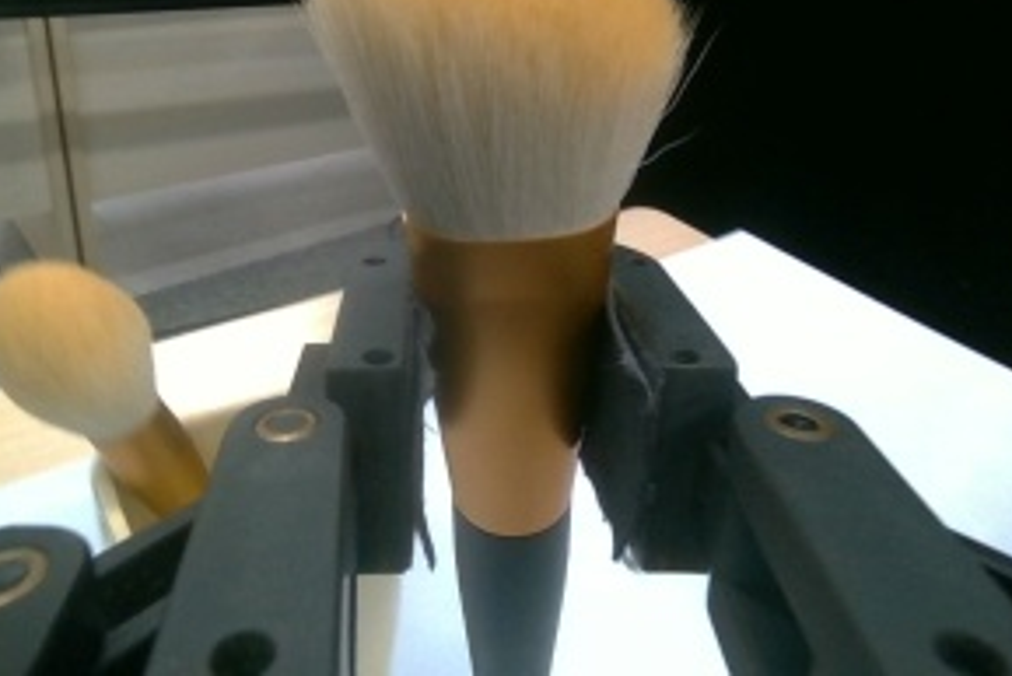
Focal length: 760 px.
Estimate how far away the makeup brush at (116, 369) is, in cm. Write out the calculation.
Physical span ≈ 3.3 cm
Endpoints: (60, 426), (149, 337)
Span in pixels = √((149 - 60)² + (426 - 337)²) = 126 px
Distance from the camera = focal length · physical span / span in pixels = 760 · 3.3 / 126 = 19.9 cm
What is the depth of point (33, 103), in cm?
130.1
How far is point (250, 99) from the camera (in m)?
1.583
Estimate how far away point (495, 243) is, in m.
0.081
